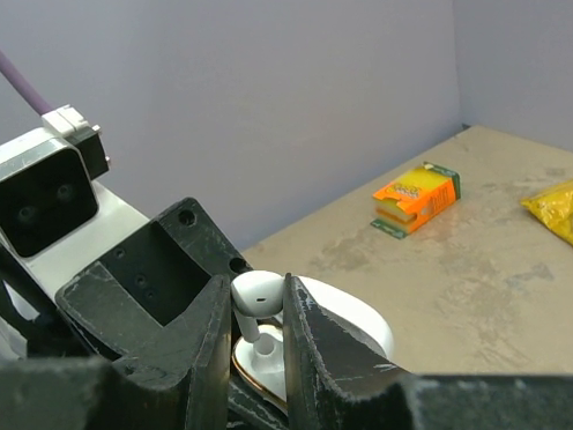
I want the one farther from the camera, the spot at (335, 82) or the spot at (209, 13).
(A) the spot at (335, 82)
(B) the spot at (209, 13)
A

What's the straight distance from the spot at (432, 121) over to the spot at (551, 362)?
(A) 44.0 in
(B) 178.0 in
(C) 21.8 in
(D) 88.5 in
C

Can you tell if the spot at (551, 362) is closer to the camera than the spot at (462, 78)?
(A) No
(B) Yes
B

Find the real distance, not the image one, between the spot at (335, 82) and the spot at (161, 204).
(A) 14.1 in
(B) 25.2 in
A

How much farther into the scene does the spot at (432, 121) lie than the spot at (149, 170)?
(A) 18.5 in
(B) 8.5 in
B

